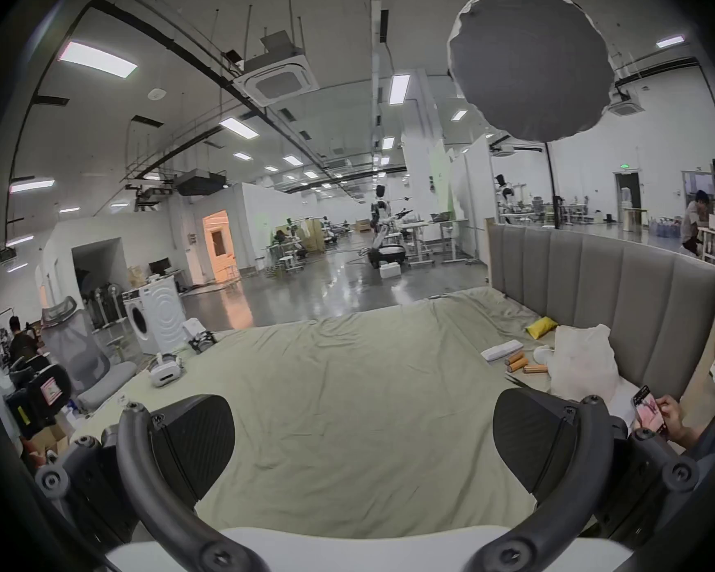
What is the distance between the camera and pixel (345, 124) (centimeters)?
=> It's 651.6 cm away.
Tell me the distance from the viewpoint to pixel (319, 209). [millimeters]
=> About 7303 mm from the camera.
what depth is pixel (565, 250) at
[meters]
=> 0.558 m from the camera.
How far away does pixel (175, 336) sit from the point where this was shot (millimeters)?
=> It's about 2304 mm away.
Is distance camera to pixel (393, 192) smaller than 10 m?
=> yes
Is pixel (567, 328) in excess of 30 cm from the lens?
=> yes
